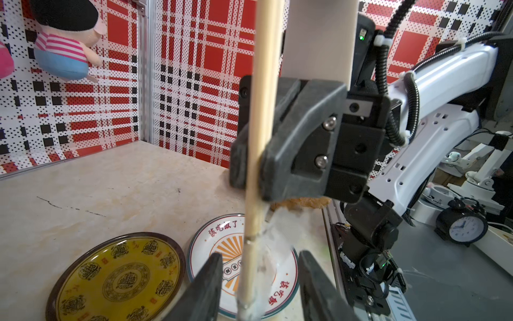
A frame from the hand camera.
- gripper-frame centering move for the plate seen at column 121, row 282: 19.4 centimetres left, 17.3 centimetres down
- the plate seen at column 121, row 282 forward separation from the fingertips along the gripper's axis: 9.1 centimetres
